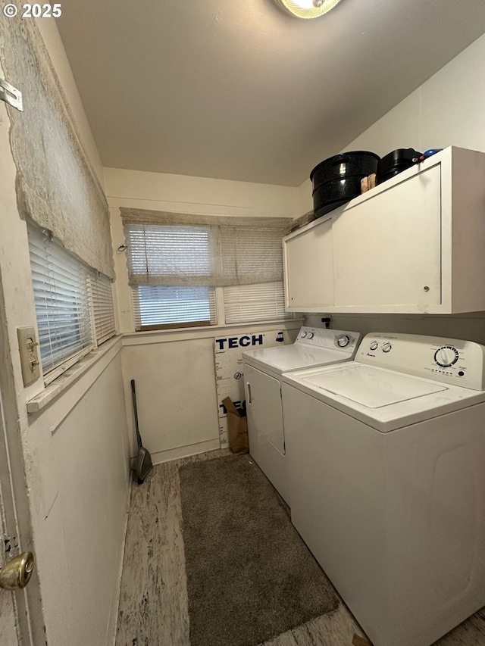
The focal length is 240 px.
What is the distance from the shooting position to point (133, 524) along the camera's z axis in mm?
1596

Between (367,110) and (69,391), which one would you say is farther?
(367,110)

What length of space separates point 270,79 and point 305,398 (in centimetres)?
178

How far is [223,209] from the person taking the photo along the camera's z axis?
236 cm

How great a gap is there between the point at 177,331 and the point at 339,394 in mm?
1599

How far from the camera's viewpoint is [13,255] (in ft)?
1.69

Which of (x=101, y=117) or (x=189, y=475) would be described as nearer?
(x=101, y=117)

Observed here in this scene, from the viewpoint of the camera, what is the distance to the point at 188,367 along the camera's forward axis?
2324 millimetres

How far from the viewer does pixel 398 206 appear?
1.24 metres

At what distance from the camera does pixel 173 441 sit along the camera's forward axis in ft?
7.47

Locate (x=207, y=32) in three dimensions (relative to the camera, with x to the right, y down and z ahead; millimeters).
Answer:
(-161, -1328, 1086)

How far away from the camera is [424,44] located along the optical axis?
1192 mm

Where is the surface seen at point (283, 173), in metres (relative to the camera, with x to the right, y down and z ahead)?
(0.40, -1.45, 2.31)

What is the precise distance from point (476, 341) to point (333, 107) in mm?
1674

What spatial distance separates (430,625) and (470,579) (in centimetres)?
28

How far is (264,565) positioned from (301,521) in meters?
0.30

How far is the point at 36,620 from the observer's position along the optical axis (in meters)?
0.48

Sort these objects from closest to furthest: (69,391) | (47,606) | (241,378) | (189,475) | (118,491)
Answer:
1. (47,606)
2. (69,391)
3. (118,491)
4. (189,475)
5. (241,378)

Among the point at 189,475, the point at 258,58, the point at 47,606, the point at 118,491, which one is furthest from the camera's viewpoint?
the point at 189,475

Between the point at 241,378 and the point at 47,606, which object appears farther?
the point at 241,378

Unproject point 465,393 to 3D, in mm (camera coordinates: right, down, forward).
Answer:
(958, 303, 1021)

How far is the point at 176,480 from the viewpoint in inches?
78.6

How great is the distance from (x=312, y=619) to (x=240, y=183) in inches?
121
